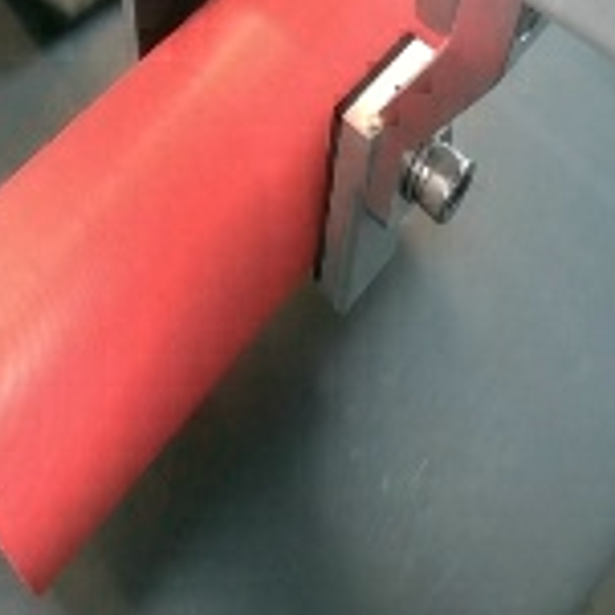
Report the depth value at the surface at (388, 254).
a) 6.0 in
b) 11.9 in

a) 6.0 in

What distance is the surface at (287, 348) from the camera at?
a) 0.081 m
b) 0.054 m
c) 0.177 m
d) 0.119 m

c) 0.177 m

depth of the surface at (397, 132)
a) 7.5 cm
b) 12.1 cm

b) 12.1 cm

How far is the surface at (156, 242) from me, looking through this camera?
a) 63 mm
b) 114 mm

b) 114 mm

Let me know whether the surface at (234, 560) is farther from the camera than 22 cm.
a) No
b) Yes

a) No

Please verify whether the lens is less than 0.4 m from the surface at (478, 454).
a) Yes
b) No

a) Yes

